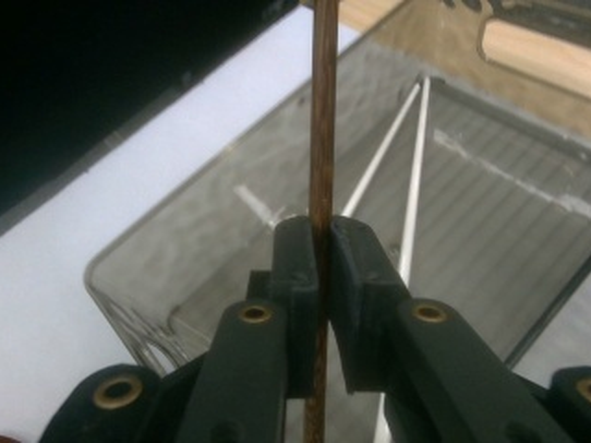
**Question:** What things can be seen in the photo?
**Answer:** A brown stick, black gripper fingers, a clear container, thin white sticks and a white surface.

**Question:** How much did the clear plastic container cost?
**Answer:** The photo doesn't show a price, so I can't tell what it cost.

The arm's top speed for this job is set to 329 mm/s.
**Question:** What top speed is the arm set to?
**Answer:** 329 mm/s

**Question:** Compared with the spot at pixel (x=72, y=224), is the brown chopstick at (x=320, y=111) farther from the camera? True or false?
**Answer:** false

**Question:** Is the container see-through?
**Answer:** Yes, the surface beneath it shows through the container.

